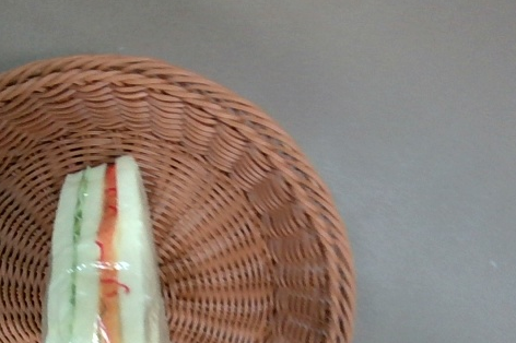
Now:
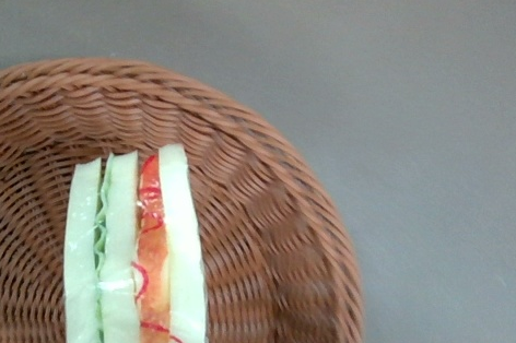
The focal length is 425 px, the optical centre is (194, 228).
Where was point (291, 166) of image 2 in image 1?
[289, 156]
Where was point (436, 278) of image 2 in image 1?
[429, 261]
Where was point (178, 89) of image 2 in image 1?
[182, 83]
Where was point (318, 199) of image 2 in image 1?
[314, 187]
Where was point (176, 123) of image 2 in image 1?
[181, 115]
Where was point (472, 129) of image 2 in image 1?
[466, 119]
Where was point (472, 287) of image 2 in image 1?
[464, 271]
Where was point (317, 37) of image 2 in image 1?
[317, 31]
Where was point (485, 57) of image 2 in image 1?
[481, 49]
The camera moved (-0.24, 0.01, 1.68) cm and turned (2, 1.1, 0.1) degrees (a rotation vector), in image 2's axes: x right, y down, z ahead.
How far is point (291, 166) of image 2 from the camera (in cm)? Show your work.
Same point in image 1: (289, 156)
Lens distortion: small
Corrected for the turn = (289, 156) rotated by (-2, -1.1, -0.1) degrees = (280, 171)
Parallax in x = 280 − 291 = -11 px
Pixels from centre = 280 − 194 = 86 px
Depth = (focal length × move right − pixels from centre × move ahead) ÷ parallax = (425 × (-0.24) − 86 × 1.68) ÷ (-11) = (-102 − 144.48) ÷ (-11) = -246.48 ÷ (-11) = 22.4 cm
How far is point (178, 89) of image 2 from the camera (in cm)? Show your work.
Same point in image 1: (182, 83)
Lens distortion: small
Corrected for the turn = (182, 83) rotated by (-2, -1.1, -0.1) degrees = (174, 99)
Parallax in y = 99 − 89 = 10 px
Pixels from centre = 99 − 228 = -129 px
Depth = (focal length × move down − pixels from centre × move ahead) ÷ parallax = (425 × 0.01 − (-129) × 1.68) ÷ 10 = (4.25 − (-216.72)) ÷ 10 = 220.97 ÷ 10 = 22.1 cm
